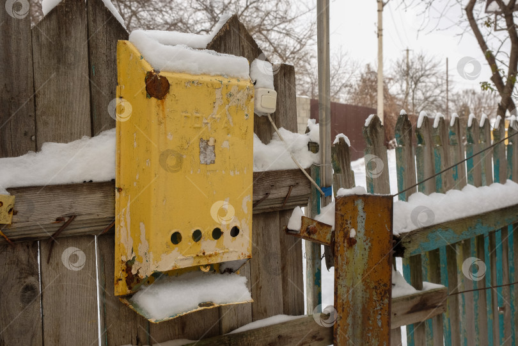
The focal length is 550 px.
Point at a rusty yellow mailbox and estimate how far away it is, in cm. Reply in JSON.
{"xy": [180, 172], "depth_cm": 74.2}
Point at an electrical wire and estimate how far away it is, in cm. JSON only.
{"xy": [295, 159], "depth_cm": 95.9}
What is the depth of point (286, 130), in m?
0.979
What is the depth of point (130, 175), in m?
0.765
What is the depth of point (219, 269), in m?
0.841
